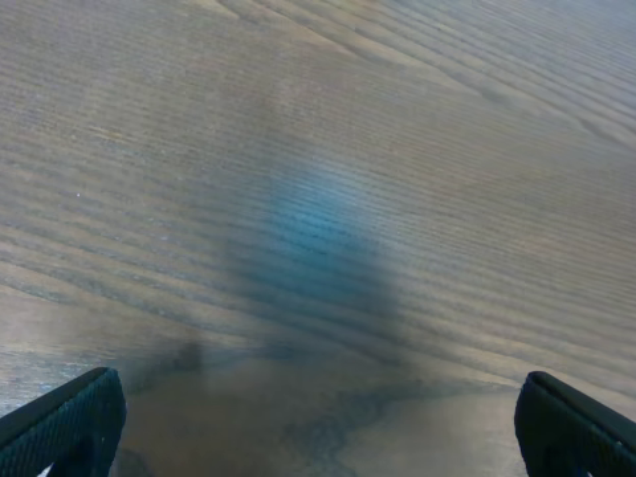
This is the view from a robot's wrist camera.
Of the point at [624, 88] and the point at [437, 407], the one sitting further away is the point at [624, 88].
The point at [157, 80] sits 215 millimetres from the camera.
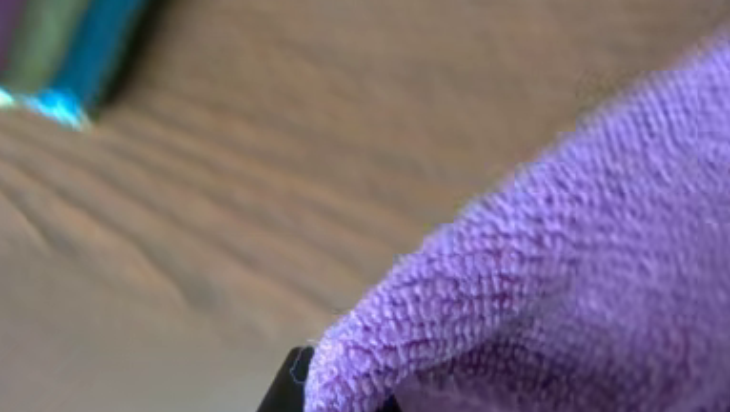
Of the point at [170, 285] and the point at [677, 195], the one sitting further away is the point at [170, 285].
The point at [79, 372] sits 237 millimetres from the camera.
